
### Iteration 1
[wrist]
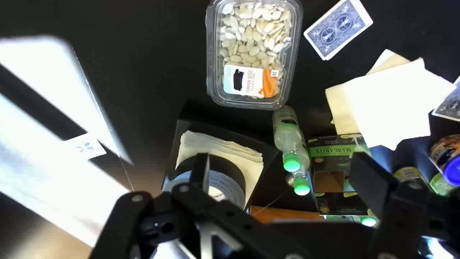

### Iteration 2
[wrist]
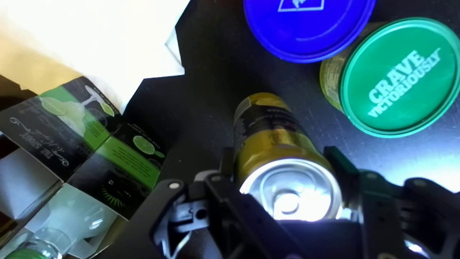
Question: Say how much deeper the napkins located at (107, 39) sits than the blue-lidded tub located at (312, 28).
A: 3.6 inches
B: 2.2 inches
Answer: B: 2.2 inches

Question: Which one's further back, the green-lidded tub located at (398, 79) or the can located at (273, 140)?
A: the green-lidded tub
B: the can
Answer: A: the green-lidded tub

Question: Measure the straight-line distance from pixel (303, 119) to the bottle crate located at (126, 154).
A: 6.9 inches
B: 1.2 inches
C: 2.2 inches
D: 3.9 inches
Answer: A: 6.9 inches

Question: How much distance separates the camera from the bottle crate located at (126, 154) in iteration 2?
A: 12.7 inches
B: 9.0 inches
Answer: B: 9.0 inches

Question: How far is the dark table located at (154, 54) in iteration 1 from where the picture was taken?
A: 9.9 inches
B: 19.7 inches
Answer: B: 19.7 inches

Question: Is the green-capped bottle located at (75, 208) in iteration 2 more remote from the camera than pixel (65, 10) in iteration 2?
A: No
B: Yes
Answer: A: No

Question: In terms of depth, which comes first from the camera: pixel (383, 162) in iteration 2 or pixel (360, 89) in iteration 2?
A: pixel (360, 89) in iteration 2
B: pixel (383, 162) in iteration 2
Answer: A: pixel (360, 89) in iteration 2

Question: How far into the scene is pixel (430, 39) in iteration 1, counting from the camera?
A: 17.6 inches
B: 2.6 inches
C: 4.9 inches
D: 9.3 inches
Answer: A: 17.6 inches

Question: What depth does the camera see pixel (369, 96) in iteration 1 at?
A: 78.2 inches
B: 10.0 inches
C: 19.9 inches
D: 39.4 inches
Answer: C: 19.9 inches

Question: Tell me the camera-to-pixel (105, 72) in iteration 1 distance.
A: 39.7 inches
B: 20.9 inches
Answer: B: 20.9 inches

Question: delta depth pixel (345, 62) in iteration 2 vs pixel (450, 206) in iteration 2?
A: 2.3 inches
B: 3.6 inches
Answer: B: 3.6 inches

